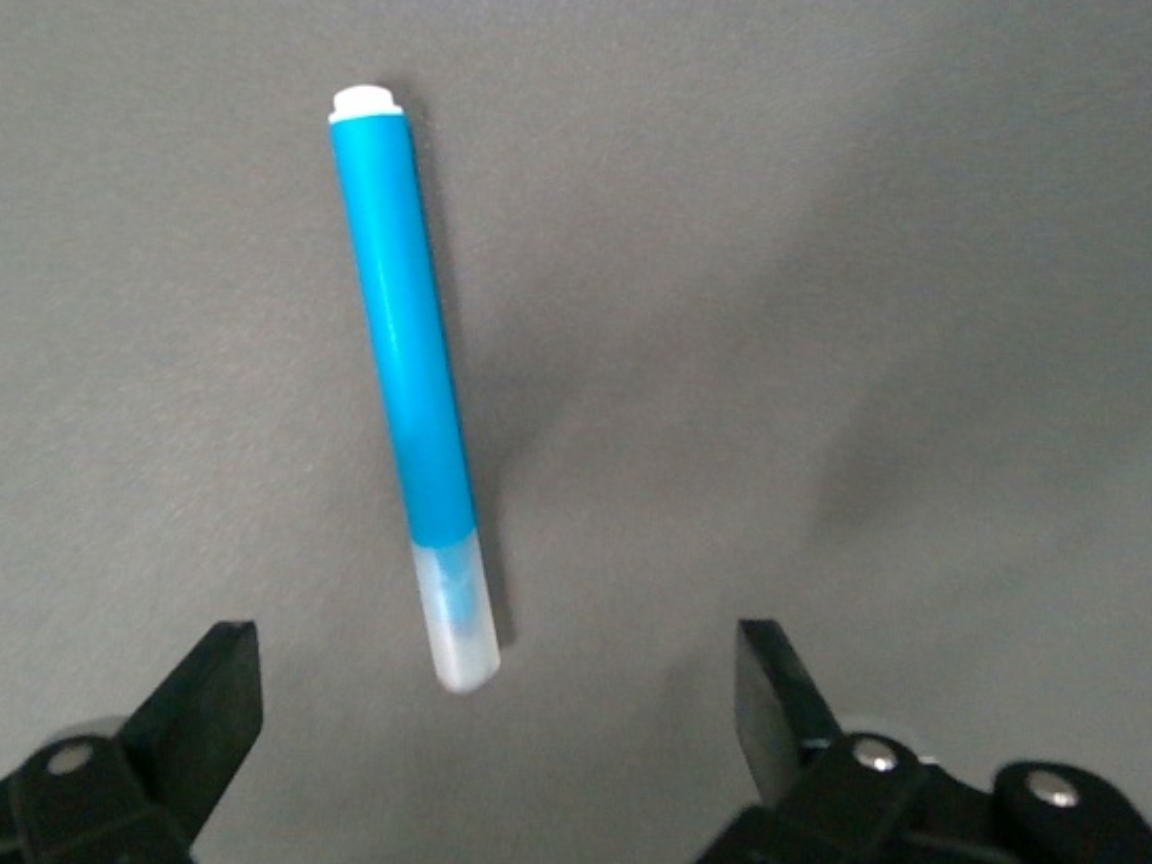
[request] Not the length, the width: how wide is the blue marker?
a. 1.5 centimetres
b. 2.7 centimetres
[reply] a. 1.5 centimetres
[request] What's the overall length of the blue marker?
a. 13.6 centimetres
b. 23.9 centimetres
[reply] a. 13.6 centimetres
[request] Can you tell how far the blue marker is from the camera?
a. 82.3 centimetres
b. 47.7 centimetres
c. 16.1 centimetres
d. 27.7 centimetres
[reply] c. 16.1 centimetres
